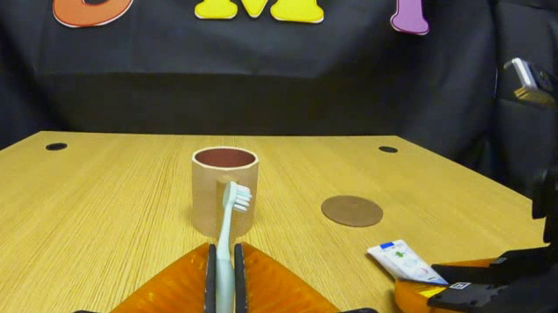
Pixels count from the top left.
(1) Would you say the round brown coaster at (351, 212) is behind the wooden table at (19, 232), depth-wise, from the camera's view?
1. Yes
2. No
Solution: 1.
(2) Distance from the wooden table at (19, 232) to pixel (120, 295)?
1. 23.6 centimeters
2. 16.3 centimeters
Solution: 2.
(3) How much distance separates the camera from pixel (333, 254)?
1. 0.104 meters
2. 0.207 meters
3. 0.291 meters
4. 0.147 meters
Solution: 3.
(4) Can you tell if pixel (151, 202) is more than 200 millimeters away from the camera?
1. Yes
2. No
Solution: 1.
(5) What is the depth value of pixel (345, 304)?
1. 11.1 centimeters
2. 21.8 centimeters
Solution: 2.
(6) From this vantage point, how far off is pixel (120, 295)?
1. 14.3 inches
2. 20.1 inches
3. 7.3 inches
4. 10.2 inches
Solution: 3.
